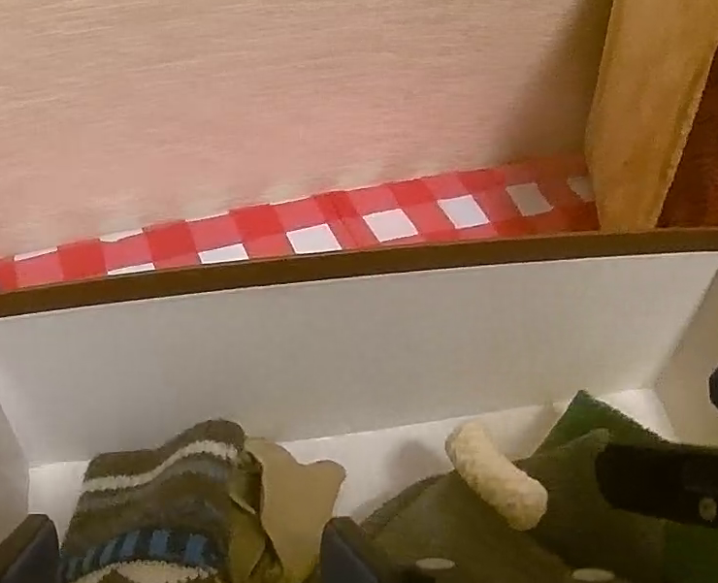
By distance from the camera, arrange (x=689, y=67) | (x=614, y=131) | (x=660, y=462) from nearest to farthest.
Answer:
(x=660, y=462) < (x=689, y=67) < (x=614, y=131)

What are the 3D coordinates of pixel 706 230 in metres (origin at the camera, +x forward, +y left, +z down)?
(0.299, -0.159, -0.030)

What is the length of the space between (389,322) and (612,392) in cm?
15.6

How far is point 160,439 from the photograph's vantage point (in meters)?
0.31

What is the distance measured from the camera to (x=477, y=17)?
1.428 ft

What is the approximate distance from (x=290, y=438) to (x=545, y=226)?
240 mm

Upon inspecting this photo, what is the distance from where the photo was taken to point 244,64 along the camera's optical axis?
15.78 inches

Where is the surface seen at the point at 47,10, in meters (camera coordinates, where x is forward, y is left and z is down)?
(0.331, 0.153, -0.150)

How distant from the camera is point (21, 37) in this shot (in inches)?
13.18

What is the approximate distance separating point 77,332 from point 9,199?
186mm

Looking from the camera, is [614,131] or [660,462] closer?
[660,462]

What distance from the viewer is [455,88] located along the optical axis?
1.531 feet

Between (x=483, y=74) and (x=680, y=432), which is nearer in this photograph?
(x=680, y=432)

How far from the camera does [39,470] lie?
304mm

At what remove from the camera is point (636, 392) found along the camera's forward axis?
0.38m

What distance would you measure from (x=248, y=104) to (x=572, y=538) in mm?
299

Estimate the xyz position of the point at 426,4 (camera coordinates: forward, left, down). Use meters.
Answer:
(0.417, -0.047, -0.173)

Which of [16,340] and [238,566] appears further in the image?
[238,566]

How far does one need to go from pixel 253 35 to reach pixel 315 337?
0.20m

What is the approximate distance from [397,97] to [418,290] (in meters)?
0.21

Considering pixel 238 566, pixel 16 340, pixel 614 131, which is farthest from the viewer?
pixel 614 131

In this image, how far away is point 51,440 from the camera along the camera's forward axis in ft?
0.97

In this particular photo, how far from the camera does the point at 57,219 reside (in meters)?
0.42
